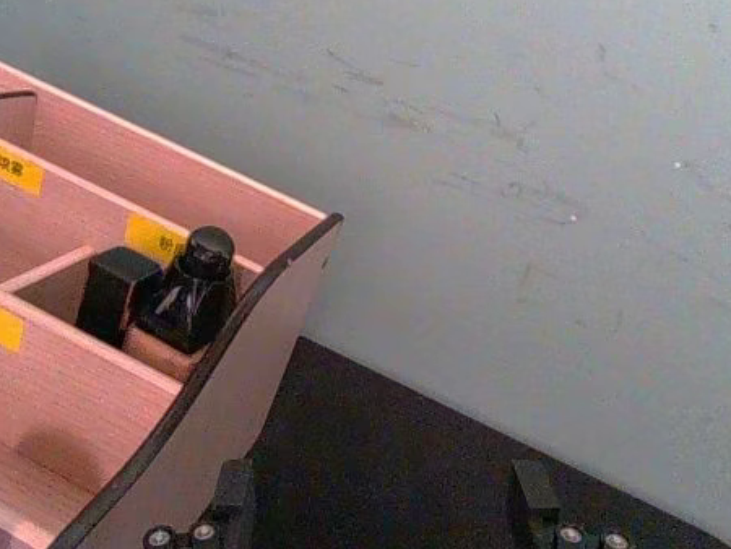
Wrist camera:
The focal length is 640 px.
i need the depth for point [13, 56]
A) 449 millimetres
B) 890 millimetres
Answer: A
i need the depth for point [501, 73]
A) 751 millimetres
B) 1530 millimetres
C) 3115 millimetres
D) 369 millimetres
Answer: D
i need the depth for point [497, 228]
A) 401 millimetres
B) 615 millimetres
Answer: A
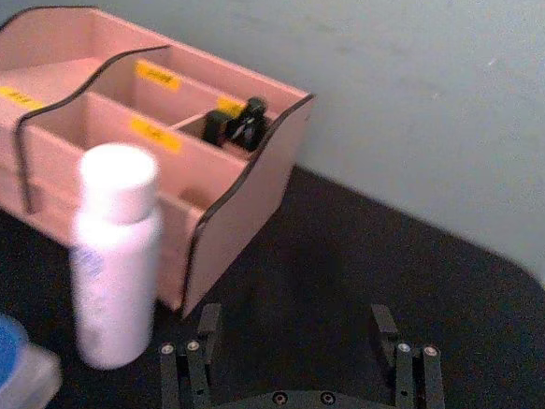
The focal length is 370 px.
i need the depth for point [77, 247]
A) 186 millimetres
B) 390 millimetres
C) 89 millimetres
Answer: A
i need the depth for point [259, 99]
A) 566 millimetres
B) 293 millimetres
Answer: B
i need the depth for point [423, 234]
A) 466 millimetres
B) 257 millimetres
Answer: A
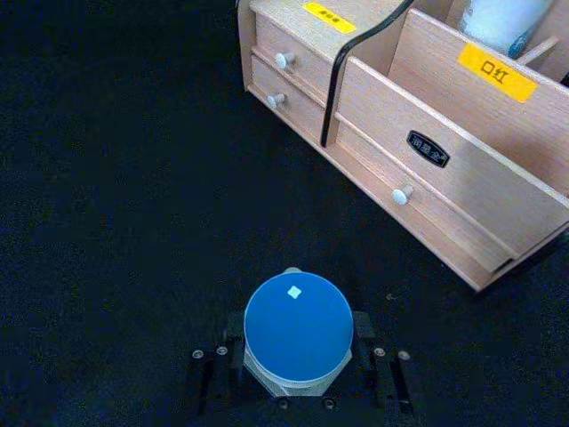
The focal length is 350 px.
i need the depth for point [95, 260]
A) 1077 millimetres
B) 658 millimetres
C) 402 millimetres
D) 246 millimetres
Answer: D
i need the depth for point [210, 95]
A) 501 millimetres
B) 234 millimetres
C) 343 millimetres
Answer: C
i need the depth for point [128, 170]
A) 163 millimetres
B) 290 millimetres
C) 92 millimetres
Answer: B
